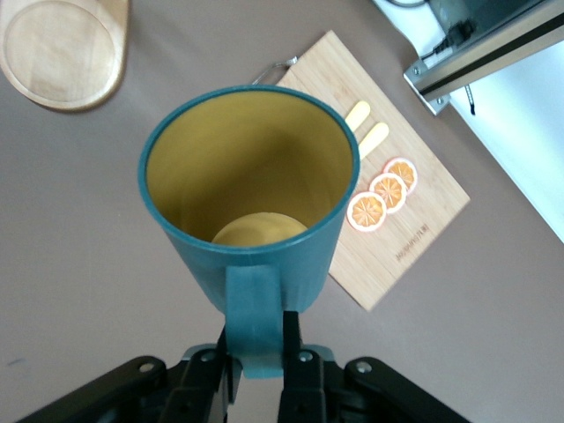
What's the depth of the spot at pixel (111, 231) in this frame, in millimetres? 438 mm
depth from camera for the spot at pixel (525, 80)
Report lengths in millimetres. 570 mm
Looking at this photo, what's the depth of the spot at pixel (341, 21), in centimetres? 49.2 cm
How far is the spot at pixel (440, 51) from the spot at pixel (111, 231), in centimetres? 53.9 cm
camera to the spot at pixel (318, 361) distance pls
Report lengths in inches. 4.6 in
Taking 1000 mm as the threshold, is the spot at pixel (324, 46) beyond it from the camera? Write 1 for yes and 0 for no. 0
